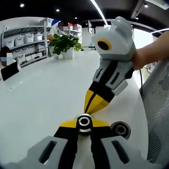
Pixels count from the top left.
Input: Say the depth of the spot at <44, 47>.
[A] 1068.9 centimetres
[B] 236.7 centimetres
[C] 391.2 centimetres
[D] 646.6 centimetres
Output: [B] 236.7 centimetres
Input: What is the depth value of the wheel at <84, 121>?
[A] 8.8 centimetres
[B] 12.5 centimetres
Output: [B] 12.5 centimetres
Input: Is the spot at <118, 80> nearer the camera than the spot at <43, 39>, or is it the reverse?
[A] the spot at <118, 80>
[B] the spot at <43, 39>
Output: [A] the spot at <118, 80>
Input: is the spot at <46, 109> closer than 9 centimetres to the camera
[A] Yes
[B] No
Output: [B] No
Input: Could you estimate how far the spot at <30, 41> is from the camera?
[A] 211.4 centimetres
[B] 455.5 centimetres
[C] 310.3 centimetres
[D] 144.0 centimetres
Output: [D] 144.0 centimetres
